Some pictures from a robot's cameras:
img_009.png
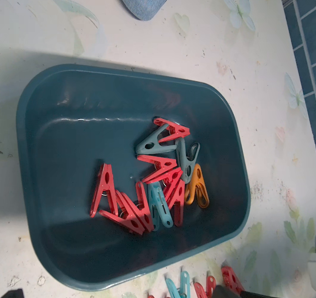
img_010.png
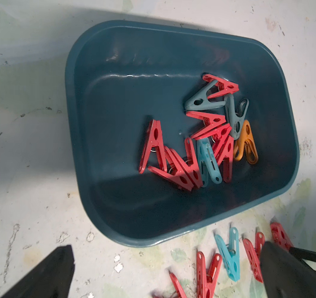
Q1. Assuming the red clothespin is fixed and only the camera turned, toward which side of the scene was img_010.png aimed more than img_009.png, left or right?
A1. left

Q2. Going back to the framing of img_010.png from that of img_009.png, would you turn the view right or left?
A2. left

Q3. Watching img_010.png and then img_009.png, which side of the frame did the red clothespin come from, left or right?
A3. right

